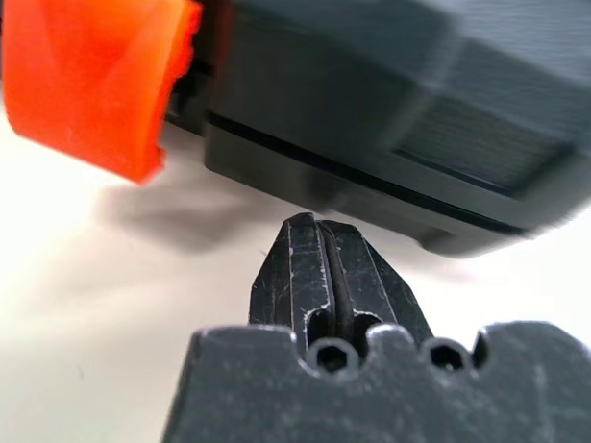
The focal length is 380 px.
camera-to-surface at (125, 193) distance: 0.102 m.
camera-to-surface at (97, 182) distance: 0.101 m.
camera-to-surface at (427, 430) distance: 0.040 m.
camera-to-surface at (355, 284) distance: 0.066 m.
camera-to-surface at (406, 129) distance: 0.073 m.
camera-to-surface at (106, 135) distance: 0.067 m.
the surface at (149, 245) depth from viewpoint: 0.099 m.
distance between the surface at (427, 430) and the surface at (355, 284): 0.028 m.
